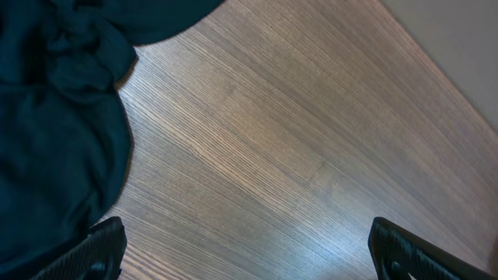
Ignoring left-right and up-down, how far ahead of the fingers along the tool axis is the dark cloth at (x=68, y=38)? ~19.1 cm
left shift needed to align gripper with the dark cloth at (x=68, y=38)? yes
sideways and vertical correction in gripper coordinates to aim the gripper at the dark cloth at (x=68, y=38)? left 17.6 cm, up 5.5 cm
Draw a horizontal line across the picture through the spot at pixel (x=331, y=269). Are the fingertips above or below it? above
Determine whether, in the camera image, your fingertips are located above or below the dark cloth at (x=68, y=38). below
